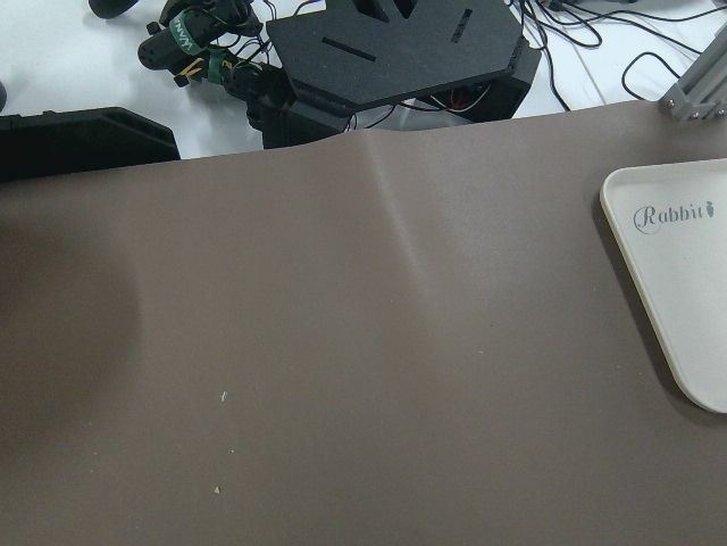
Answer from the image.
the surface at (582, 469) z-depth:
37.4 centimetres
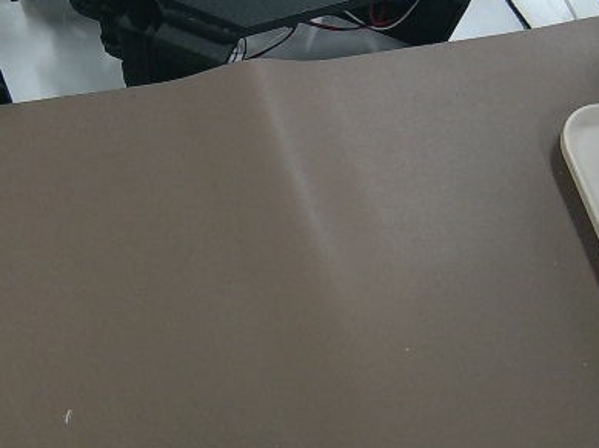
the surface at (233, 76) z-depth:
48.1 centimetres
